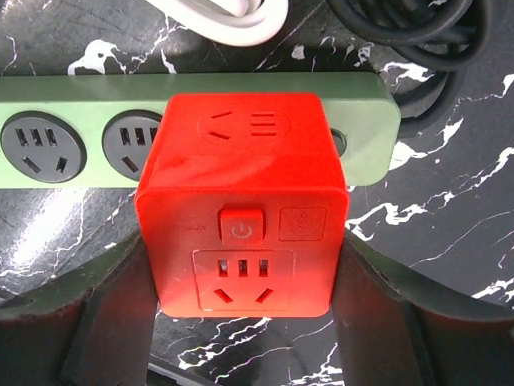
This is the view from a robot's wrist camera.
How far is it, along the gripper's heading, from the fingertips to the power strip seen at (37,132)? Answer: 4.1 cm.
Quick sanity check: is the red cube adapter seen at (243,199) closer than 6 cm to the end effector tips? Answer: yes
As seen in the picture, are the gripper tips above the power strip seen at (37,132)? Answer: No.
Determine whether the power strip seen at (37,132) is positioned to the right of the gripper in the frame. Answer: no
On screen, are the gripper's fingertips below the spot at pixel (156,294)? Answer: No.
